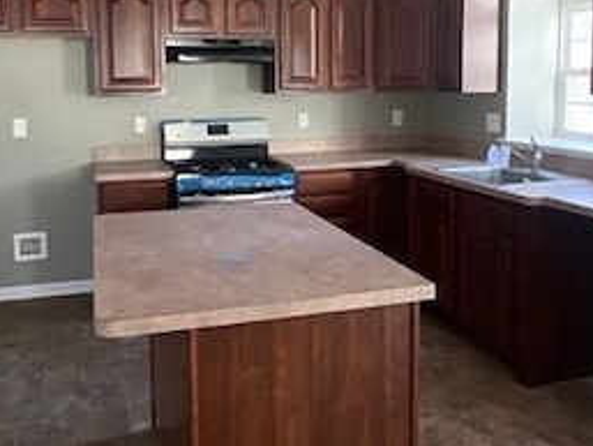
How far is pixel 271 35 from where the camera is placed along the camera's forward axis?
4286 millimetres

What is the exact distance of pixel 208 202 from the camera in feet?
12.8

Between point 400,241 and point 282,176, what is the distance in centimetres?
89

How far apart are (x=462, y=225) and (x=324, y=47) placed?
1.60 meters

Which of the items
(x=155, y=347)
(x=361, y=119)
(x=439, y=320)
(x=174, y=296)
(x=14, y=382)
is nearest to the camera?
(x=174, y=296)

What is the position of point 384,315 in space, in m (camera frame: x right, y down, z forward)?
(0.22, 0.23, 1.76)

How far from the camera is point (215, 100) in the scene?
4.53m

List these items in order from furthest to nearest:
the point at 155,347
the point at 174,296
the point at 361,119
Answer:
the point at 361,119
the point at 155,347
the point at 174,296

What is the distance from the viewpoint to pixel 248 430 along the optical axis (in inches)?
65.9

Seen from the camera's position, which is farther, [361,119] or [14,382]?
[361,119]

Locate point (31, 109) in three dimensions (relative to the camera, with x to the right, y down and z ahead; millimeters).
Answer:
(-1728, -741, 4158)

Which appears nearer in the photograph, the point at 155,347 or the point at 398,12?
the point at 155,347

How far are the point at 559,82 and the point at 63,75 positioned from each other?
10.3ft

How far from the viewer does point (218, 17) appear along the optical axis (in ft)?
13.6

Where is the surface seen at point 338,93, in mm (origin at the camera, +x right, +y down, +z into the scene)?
(290, -957, 4806)

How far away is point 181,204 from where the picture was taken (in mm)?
3895

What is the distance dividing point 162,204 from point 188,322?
102 inches

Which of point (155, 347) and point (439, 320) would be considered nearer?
point (155, 347)

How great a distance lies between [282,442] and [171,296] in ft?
1.51

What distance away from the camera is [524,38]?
406cm

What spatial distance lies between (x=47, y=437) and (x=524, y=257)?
223 centimetres

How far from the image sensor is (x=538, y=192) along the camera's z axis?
3.14m

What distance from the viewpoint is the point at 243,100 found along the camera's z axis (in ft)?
15.0
